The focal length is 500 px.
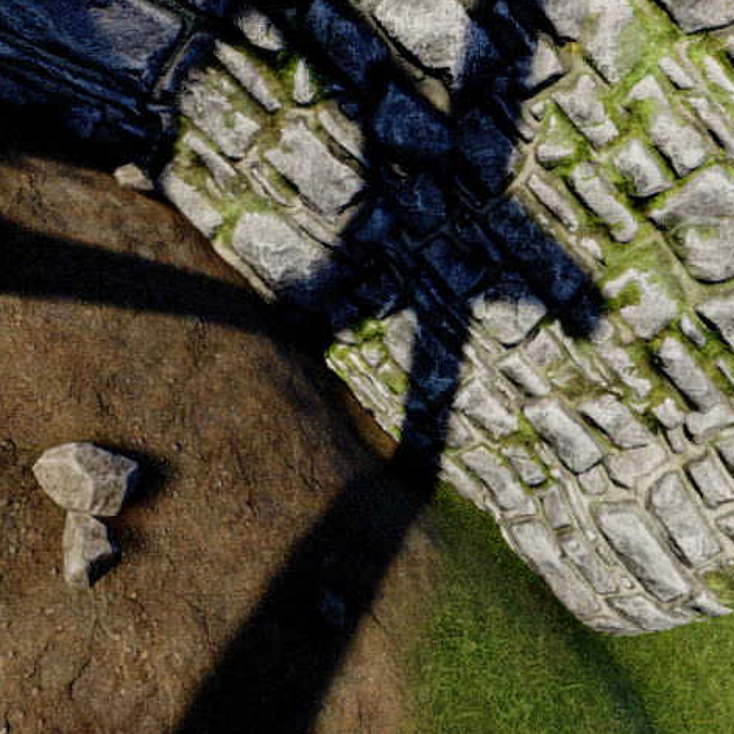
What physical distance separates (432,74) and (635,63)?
3.76 feet

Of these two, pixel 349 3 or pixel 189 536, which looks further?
pixel 349 3

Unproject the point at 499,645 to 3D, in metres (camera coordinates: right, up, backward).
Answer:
(0.84, -1.74, -3.18)

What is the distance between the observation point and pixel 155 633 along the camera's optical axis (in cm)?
204

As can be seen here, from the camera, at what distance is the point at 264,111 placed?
10.6 ft

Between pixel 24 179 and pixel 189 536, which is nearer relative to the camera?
pixel 189 536

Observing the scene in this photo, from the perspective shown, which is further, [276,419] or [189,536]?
[276,419]

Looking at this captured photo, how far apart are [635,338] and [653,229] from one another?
720 millimetres

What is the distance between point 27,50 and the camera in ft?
9.32

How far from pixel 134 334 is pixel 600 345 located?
2.90m

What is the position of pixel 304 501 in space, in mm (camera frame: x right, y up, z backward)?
(-340, -747, -2877)

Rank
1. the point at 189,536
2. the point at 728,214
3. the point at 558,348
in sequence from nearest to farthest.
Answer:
the point at 189,536 → the point at 728,214 → the point at 558,348

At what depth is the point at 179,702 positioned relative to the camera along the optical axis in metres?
1.98

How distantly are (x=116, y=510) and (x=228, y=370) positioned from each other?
110cm

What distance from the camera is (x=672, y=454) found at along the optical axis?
11.3 ft

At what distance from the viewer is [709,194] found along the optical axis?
2738 millimetres

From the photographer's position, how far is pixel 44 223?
271cm

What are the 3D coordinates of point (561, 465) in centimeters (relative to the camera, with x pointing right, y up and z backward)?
(155, -77, -391)

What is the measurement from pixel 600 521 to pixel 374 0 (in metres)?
3.83

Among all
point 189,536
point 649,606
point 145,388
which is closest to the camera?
point 189,536

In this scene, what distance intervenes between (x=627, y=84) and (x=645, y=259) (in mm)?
1034

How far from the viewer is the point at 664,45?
2.57 metres

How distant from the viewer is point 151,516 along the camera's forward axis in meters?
2.25
